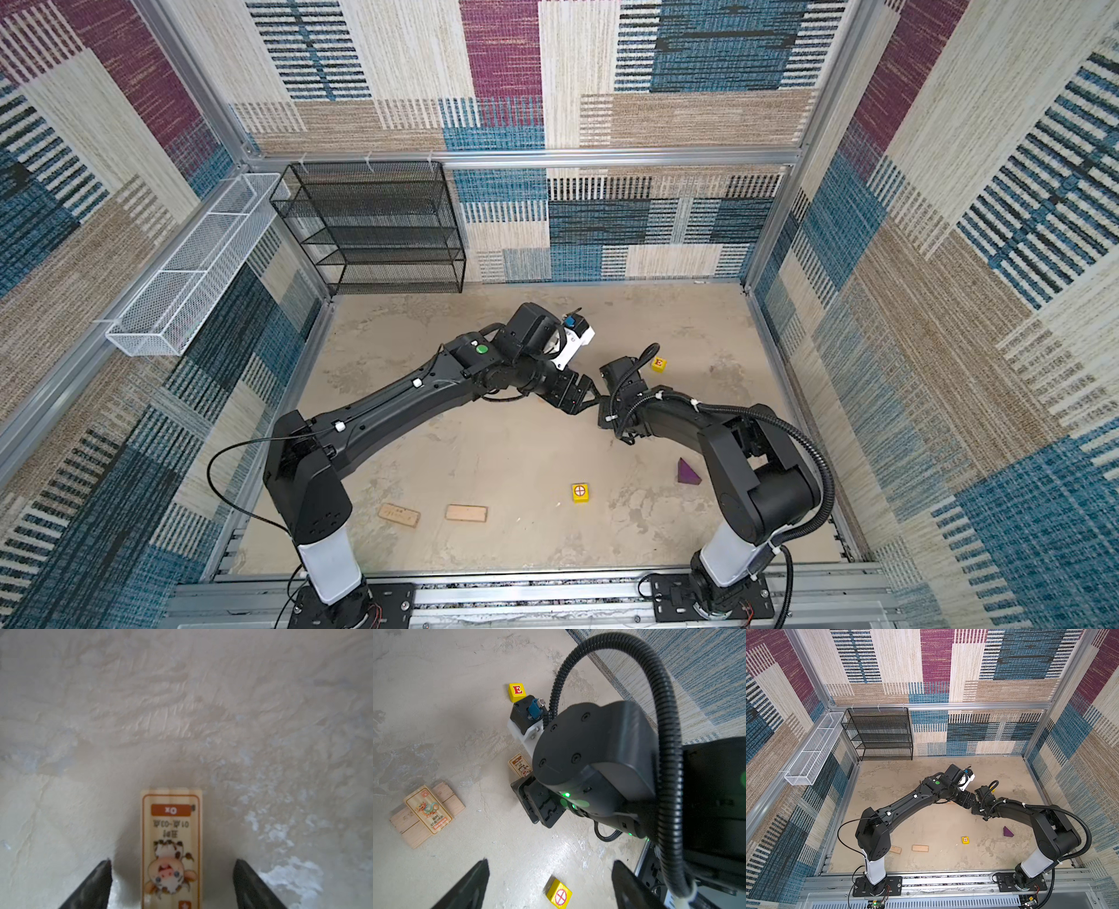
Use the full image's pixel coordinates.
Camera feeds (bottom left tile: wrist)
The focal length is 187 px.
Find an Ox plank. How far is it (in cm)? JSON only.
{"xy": [171, 823], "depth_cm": 8.7}
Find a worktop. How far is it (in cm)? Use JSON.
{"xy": [197, 705], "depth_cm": 9.9}
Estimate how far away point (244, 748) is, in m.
0.097
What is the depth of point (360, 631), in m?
0.093
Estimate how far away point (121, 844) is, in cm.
10.3
